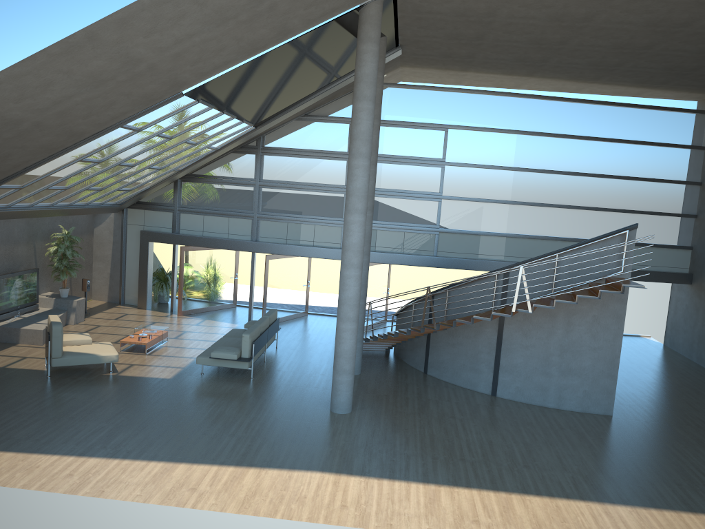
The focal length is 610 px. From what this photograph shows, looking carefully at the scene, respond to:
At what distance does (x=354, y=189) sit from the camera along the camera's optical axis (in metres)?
10.1

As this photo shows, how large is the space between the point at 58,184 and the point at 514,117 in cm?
1118

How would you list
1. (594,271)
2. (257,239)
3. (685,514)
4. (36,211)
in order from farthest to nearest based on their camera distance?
(257,239) > (36,211) > (594,271) > (685,514)

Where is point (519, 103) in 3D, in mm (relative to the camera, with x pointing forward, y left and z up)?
(16185, -4426, 4262)

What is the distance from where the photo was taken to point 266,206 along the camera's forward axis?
16791 mm

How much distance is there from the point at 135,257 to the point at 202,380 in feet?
24.5

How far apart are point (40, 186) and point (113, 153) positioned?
1558 millimetres

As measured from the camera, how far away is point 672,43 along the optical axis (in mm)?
11761

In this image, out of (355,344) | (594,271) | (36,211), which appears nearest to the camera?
(355,344)

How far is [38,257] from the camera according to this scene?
613 inches

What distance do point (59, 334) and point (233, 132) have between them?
616 centimetres

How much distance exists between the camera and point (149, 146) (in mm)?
12514

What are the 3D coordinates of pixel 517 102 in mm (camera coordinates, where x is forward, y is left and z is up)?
(16180, -4370, 4278)

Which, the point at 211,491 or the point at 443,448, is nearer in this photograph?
the point at 211,491

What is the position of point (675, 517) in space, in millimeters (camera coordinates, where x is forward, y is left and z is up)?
(7822, -4133, -3242)

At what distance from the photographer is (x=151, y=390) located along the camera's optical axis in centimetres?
1105

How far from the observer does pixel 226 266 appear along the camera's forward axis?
18437 mm

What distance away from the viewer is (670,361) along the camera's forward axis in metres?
16.1

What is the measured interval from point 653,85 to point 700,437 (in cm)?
933

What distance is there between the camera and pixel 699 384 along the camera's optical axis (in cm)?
1421

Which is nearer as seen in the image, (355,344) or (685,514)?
(685,514)

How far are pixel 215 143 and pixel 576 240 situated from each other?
32.5 feet

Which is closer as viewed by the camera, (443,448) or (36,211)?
(443,448)
